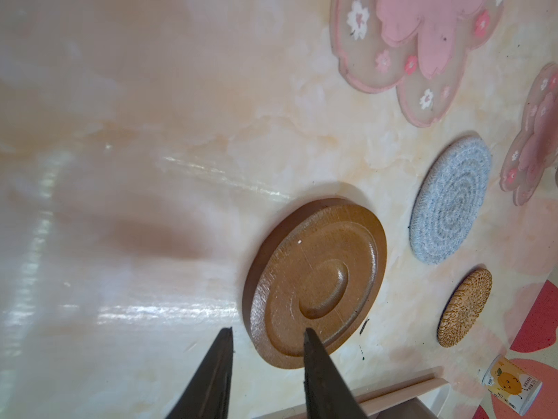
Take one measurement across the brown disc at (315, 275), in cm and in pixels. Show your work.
Actual size ~ 10.5 cm
Endpoints: (271, 364), (352, 202)
Apparent size = sqrt((352 - 271)**2 + (364 - 202)**2) = 181 px
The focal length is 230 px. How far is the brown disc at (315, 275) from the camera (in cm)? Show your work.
Distance = focal length * actual size / apparent size = 230 * 10.5 / 181 = 13.3 cm
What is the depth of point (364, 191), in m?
0.156
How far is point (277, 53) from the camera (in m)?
0.103
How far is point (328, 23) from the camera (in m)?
0.110
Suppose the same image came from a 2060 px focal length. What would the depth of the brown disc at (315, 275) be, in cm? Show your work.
Distance = focal length * actual size / apparent size = 2060 * 10.5 / 181 = 119.5 cm
